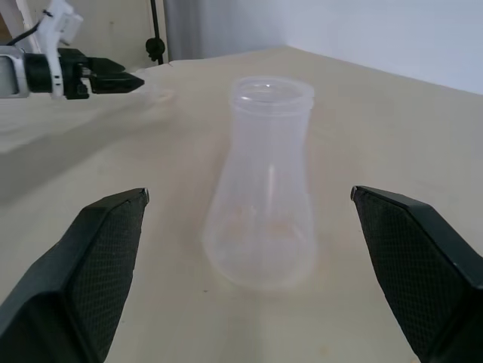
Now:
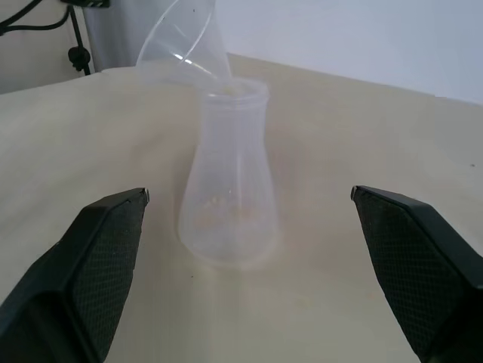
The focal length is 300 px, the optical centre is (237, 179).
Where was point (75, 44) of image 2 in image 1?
[153, 35]
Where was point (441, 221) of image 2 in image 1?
on the gripper
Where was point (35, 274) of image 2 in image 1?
on the gripper
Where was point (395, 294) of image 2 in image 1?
on the gripper
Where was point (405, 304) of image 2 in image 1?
on the gripper
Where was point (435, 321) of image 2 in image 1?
on the gripper
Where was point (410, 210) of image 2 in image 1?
on the gripper
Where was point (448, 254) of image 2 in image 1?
on the gripper
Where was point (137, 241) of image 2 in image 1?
on the gripper
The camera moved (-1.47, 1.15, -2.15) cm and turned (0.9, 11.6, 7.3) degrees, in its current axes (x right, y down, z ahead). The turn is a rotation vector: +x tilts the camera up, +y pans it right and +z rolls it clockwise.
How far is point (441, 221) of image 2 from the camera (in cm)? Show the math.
Same point in image 1: it moves with the camera, so can't triangulate
Depth: about 6.9 cm
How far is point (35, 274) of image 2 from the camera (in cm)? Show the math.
Same point in image 1: it moves with the camera, so can't triangulate
Depth: about 5.8 cm
